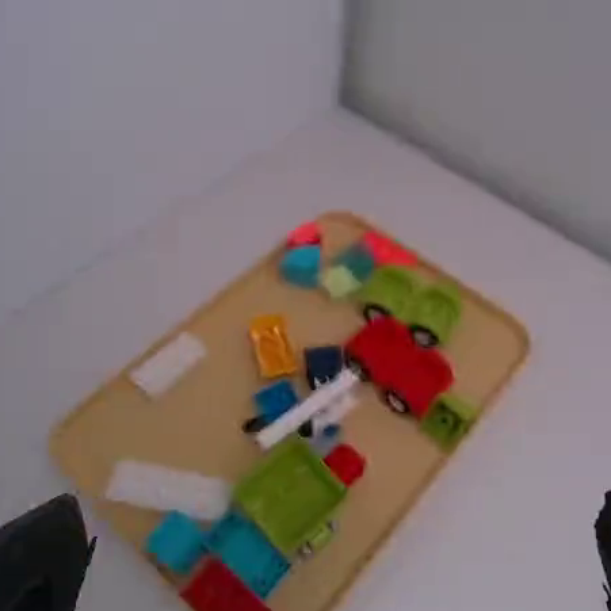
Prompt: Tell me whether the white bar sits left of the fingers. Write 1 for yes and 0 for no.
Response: 1

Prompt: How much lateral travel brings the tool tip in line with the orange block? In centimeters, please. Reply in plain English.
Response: Should be 6.4 cm to the left.

